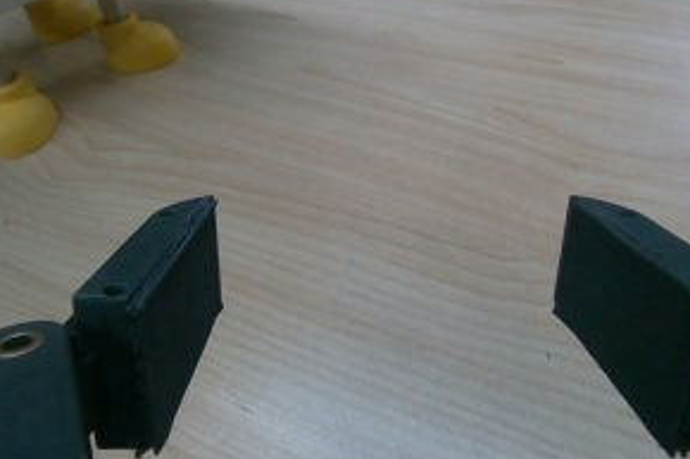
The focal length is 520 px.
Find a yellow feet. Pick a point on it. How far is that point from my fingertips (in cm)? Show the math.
Where the fingertips would meet: pixel (384, 225), depth ~ 11.2 cm
Yellow feet: pixel (20, 115), depth ~ 27.0 cm
Ahead = object depth - fingertip depth = 27.0 - 11.2 = 15.8 cm
Right of the fingertips ~ -17.9 cm
Down from the fingertips ~ -4.8 cm
Distance = sqrt(ahead**2 + right**2 + down**2) = sqrt(15.8**2 + (-17.9)**2 + (-4.8)**2) = 24.4 cm
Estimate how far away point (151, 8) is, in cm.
38.3
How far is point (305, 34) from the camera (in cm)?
34.3
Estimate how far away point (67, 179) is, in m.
0.258
